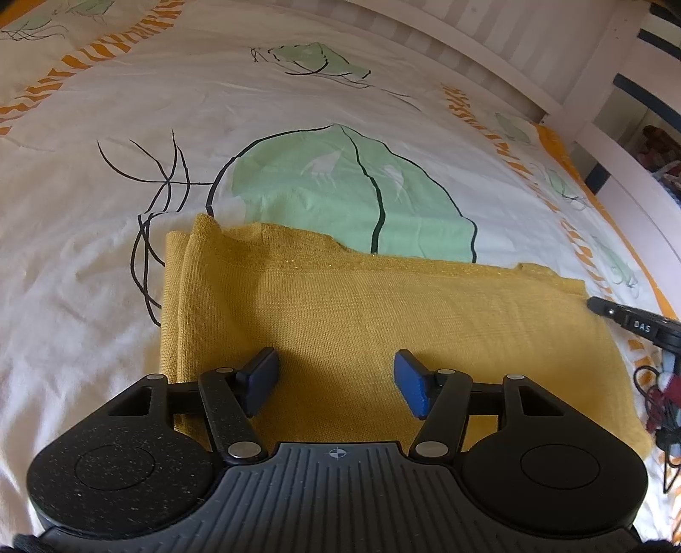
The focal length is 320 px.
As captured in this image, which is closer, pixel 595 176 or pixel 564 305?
pixel 564 305

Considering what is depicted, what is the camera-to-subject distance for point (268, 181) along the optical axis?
0.23 metres

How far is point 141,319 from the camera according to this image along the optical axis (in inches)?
5.09

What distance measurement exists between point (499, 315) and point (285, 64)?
51.7 centimetres

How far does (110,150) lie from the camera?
184 mm

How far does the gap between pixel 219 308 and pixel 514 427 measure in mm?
122

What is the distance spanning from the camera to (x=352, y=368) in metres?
0.15

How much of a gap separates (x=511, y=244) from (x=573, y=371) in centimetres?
14.6

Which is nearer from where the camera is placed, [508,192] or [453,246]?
[453,246]

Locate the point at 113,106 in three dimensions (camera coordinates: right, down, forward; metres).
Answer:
(-0.221, -0.180, 0.220)

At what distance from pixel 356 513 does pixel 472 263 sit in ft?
0.73

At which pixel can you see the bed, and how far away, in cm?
(85, 298), 11.9 cm

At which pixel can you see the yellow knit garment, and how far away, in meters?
(383, 323), 0.170 meters

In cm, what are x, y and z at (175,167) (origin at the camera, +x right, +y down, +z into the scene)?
(-11.9, -8.9, 20.3)

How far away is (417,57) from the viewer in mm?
733

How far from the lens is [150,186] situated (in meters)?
0.18

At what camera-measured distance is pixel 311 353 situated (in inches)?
5.72

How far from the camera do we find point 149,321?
130 millimetres

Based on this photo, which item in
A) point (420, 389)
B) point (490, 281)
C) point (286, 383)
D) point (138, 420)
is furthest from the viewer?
point (490, 281)
